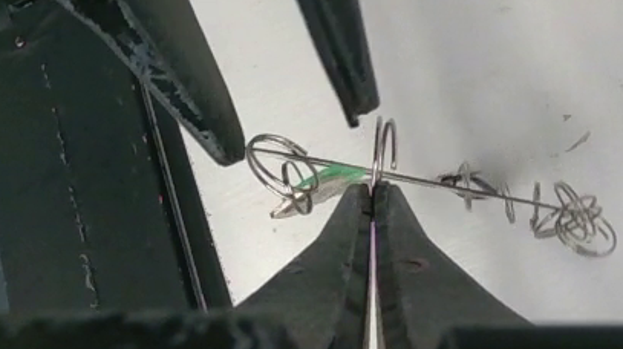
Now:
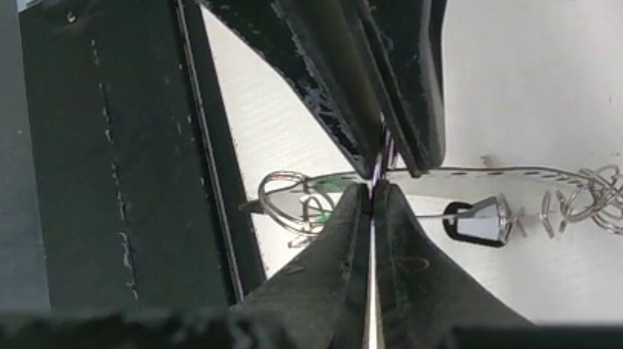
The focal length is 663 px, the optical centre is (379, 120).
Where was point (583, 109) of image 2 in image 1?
[523, 114]
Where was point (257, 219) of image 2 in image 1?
[217, 235]
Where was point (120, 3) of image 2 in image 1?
[68, 26]
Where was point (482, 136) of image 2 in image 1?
[430, 144]
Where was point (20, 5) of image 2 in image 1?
out of view
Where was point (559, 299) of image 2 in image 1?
[508, 295]
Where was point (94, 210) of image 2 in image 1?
[53, 234]
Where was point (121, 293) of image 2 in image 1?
[85, 314]
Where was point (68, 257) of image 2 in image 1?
[29, 282]
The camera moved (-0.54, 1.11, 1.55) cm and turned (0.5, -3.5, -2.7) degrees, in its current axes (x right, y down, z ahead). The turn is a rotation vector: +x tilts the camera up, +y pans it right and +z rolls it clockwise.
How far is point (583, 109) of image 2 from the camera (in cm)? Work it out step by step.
Match in image 1: (523, 114)
Lens distortion: small
With the camera's turn undone = (523, 114) rotated by (-0.5, 3.5, 2.7) degrees = (566, 128)
Shift in y = 128 - 109 = 19 px
Pixels from centre = 128 - 120 = 8 px
Depth = (focal length * move down - pixels from centre * move ahead) / shift = (663 * 1.11 - 8 * 1.55) / 19 = (735.93 - 12.4) / 19 = 723.53 / 19 = 38.1 cm
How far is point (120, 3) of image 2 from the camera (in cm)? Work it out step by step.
Match in image 1: (68, 26)
Lens distortion: small
With the camera's turn undone = (68, 26) rotated by (-0.5, 3.5, 2.7) degrees = (121, 21)
Shift in y = 21 - 3 = 18 px
Pixels from centre = 21 - 120 = -99 px
Depth = (focal length * move down - pixels from centre * move ahead) / shift = (663 * 1.11 - (-99) * 1.55) / 18 = (735.93 - (-153.45)) / 18 = 889.38 / 18 = 49.4 cm
